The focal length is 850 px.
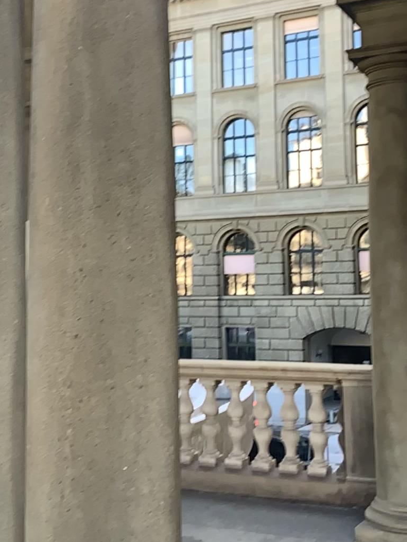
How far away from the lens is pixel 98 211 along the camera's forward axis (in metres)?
2.16

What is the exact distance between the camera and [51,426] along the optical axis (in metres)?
2.09

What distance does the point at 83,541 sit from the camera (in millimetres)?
2135

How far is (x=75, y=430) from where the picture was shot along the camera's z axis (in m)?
2.12

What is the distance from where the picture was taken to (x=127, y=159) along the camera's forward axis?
2.20 m

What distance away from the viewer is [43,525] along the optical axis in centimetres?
203

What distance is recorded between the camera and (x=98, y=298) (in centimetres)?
215
